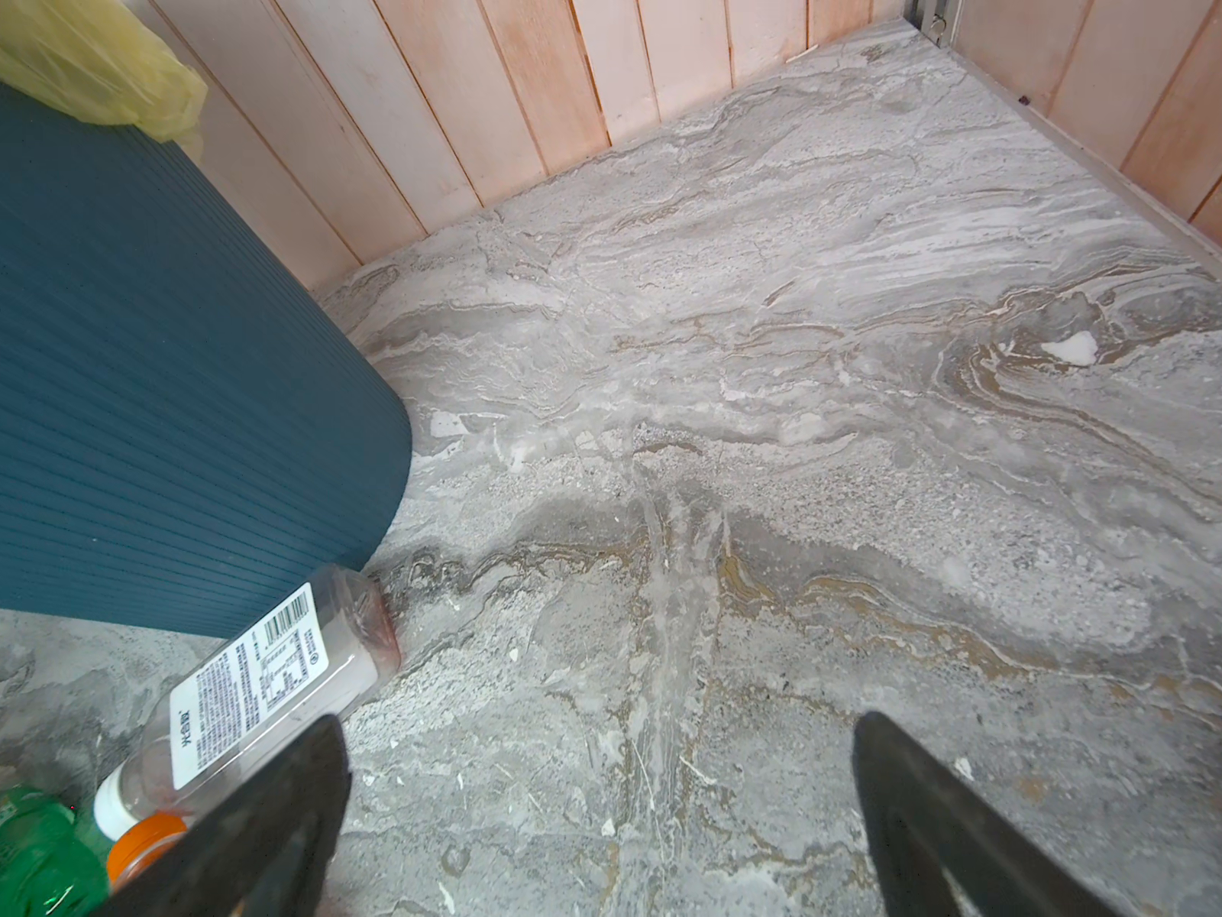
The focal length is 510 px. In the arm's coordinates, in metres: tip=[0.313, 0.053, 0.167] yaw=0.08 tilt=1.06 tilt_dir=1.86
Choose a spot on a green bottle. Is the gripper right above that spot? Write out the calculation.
Green bottle: at (30, 870)
Spot straight below the gripper: (716, 767)
Error right in the image ≈ -0.342 m
Error up in the image ≈ -0.040 m
Image right, in the arm's axes = (cos(yaw), sin(yaw)) = (cos(0.08), sin(0.08)) = (0.997, 0.080)
Image up, in the arm's axes = (-sin(yaw), cos(yaw)) = (-0.080, 0.997)
Move = error right * image right + error up * image up = -0.342 * (0.997, 0.080) + (-0.040) * (-0.080, 0.997) = (-0.338, -0.067) m
New position = tip + move = (0.313, 0.053) + (-0.338, -0.067) = (-0.025, -0.014) m
Length of the move = sqrt((-0.338)^2 + (-0.067)^2) = 0.345 m
Lined up (within 0.02 m)? 0.345 >= 0.02, so no
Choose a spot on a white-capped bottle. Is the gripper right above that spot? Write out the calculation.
White-capped bottle: at (315, 657)
Spot straight below the gripper: (716, 767)
Error right in the image ≈ -0.188 m
Error up in the image ≈ 0.046 m
Image right, in the arm's axes = (cos(yaw), sin(yaw)) = (cos(0.08), sin(0.08)) = (0.997, 0.080)
Image up, in the arm's axes = (-sin(yaw), cos(yaw)) = (-0.080, 0.997)
Move = error right * image right + error up * image up = -0.188 * (0.997, 0.080) + 0.046 * (-0.080, 0.997) = (-0.191, 0.031) m
New position = tip + move = (0.313, 0.053) + (-0.191, 0.031) = (0.122, 0.084) m
Length of the move = sqrt((-0.191)^2 + 0.031^2) = 0.193 m
Lined up (within 0.02 m)? 0.193 >= 0.02, so no
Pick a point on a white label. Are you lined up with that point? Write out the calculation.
White label: at (269, 663)
Spot straight below the gripper: (716, 767)
Error right in the image ≈ -0.219 m
Error up in the image ≈ 0.046 m
Image right, in the arm's axes = (cos(yaw), sin(yaw)) = (cos(0.08), sin(0.08)) = (0.997, 0.080)
Image up, in the arm's axes = (-sin(yaw), cos(yaw)) = (-0.080, 0.997)
Move = error right * image right + error up * image up = -0.219 * (0.997, 0.080) + 0.046 * (-0.080, 0.997) = (-0.222, 0.028) m
New position = tip + move = (0.313, 0.053) + (-0.222, 0.028) = (0.091, 0.081) m
Length of the move = sqrt((-0.222)^2 + 0.028^2) = 0.224 m
Lined up (within 0.02 m)? 0.224 >= 0.02, so no
